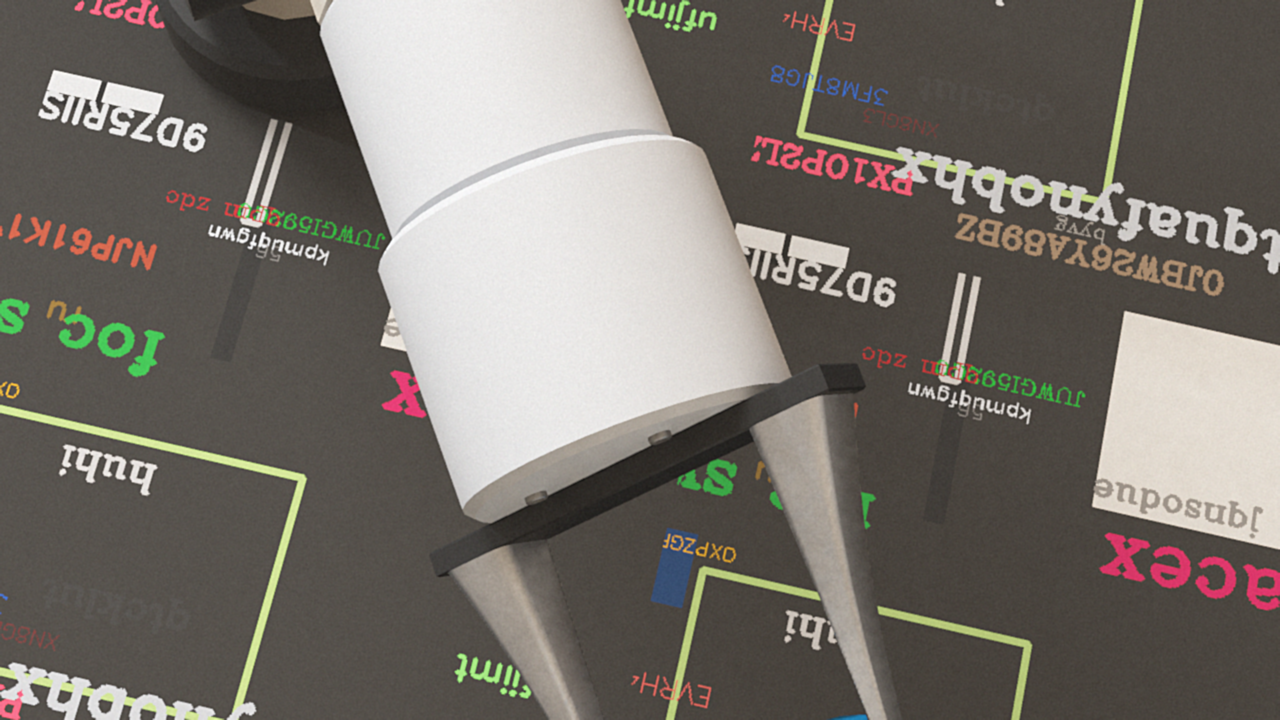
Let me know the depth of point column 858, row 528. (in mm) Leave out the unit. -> 465
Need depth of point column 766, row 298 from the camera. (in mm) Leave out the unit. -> 851
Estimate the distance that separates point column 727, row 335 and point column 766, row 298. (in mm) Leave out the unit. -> 384
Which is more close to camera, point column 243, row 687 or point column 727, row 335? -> point column 727, row 335
